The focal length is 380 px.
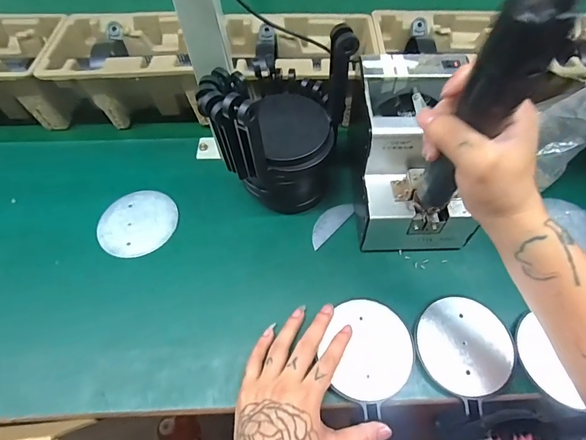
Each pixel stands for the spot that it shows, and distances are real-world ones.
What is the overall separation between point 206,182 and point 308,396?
0.297 m

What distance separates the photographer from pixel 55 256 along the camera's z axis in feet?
1.480

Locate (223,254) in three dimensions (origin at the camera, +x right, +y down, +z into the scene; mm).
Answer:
(-82, 40, 457)

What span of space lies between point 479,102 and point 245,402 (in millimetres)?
316

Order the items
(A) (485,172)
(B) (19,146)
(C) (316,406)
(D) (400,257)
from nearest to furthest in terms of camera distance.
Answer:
(A) (485,172) → (C) (316,406) → (D) (400,257) → (B) (19,146)

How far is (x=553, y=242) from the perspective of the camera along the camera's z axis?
0.858 ft

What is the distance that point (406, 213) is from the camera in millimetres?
385

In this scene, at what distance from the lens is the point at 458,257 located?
443 mm

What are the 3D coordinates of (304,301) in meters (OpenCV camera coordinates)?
(0.014, 0.091, 0.430)

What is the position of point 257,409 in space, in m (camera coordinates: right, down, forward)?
(-0.030, 0.165, 0.346)

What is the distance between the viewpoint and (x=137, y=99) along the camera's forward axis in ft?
1.821

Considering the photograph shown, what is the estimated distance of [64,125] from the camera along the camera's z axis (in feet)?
1.921

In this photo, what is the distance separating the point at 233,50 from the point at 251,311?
40.0cm

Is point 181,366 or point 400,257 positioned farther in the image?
point 400,257

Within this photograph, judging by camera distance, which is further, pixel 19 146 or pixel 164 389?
pixel 19 146

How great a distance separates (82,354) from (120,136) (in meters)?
0.319

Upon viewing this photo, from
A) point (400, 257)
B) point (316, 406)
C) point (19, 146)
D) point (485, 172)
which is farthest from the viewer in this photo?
point (19, 146)

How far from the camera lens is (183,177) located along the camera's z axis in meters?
0.521

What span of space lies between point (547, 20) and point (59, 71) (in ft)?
1.732

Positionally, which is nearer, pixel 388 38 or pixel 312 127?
pixel 312 127

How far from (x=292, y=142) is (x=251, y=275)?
159 mm

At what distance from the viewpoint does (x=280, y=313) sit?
424mm

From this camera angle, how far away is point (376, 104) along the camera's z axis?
0.427m
